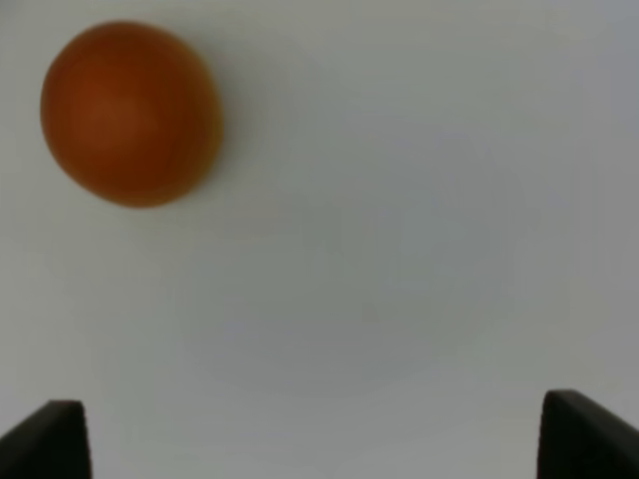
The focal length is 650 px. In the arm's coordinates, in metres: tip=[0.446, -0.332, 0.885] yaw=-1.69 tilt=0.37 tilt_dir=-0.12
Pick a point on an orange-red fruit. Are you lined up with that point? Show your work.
Orange-red fruit: pixel (131, 108)
Spot straight below the gripper: (303, 325)
Offset right in the picture ≈ -0.060 m
Offset up in the picture ≈ 0.081 m
Picture right, in the arm's axes = (cos(yaw), sin(yaw)) = (cos(-1.69), sin(-1.69)) = (-0.119, -0.993)
Picture up, in the arm's axes = (-sin(yaw), cos(yaw)) = (0.993, -0.119)
Move = offset right × picture right + offset up × picture up = -0.060 × (-0.119, -0.993) + 0.081 × (0.993, -0.119) = (0.088, 0.050) m
Target = tip + move = (0.446, -0.332) + (0.088, 0.050) = (0.534, -0.282) m
Length of the move = √(0.088² + 0.050²) = 0.101 m
Lined up (within 0.02 m)? 0.101 ≥ 0.02, so no
